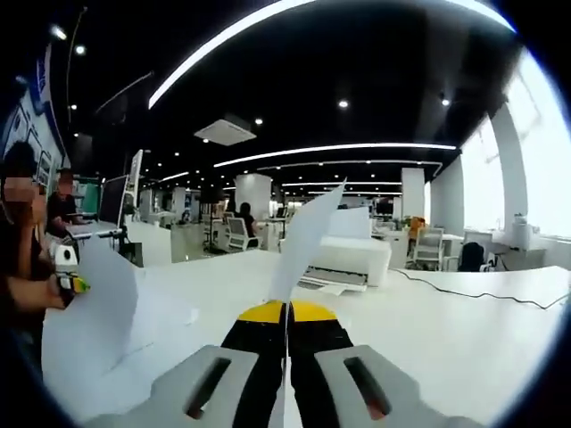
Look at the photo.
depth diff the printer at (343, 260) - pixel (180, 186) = -4.17 m.
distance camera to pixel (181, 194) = 4.77 m.
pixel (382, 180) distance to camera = 5.00 m.
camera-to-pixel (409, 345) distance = 0.25 m.
